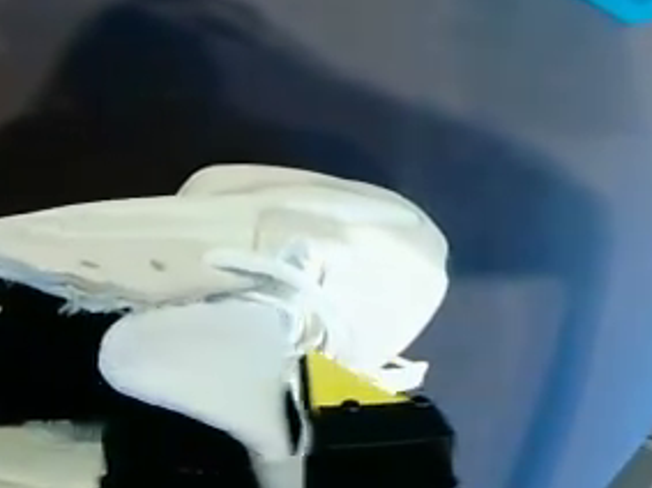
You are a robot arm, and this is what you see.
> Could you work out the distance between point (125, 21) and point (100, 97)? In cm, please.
3.6 cm
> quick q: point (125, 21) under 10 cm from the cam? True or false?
false
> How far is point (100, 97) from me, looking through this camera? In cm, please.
17.7 cm
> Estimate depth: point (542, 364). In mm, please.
391 mm
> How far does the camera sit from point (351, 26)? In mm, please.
246 mm
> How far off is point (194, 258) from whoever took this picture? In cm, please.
11.8 cm
